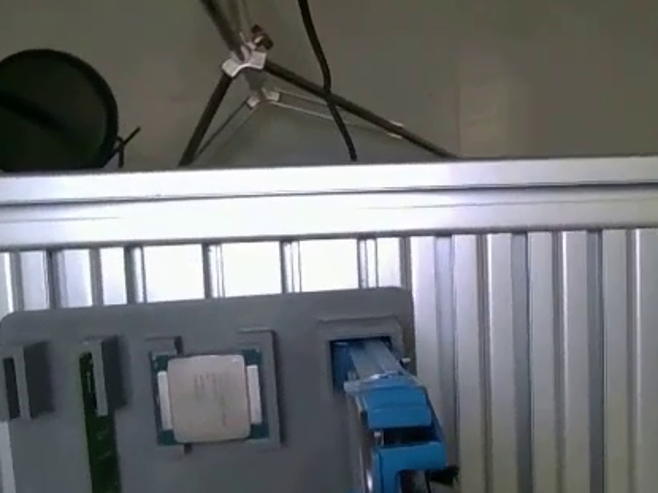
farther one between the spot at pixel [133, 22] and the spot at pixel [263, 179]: The spot at pixel [133, 22]
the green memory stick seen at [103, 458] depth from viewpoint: 30.5 centimeters
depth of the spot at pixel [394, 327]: 30.6 centimeters
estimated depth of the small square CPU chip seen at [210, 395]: 30.5 centimeters
